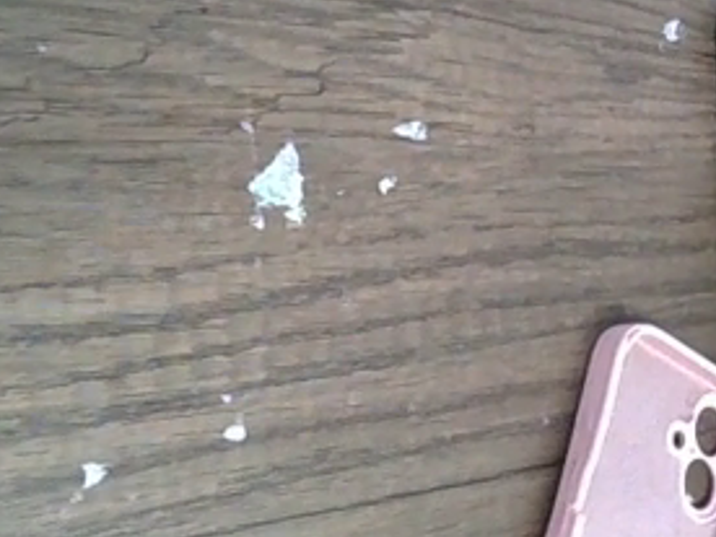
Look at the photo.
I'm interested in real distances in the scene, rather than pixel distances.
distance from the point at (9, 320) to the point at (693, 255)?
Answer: They're about 21.7 cm apart.
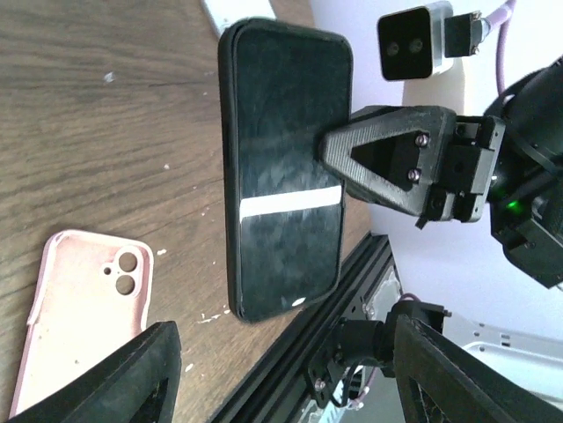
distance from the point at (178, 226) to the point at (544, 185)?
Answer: They're about 30.0 cm apart.
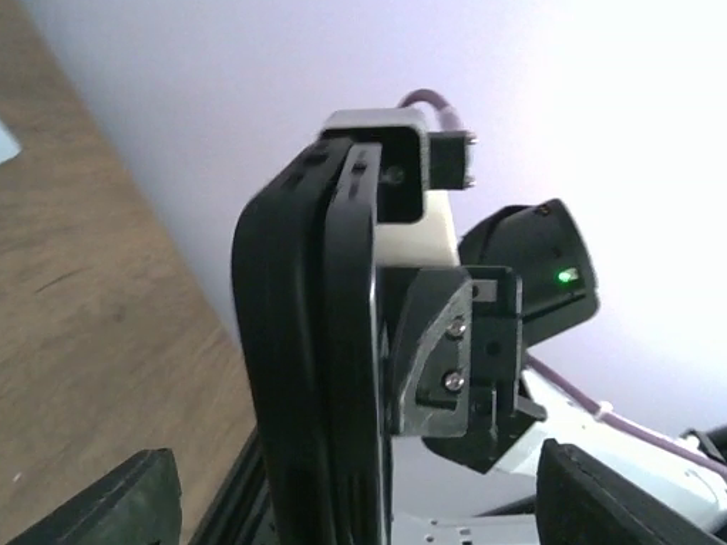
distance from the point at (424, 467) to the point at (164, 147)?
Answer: They're about 56.4 cm apart.
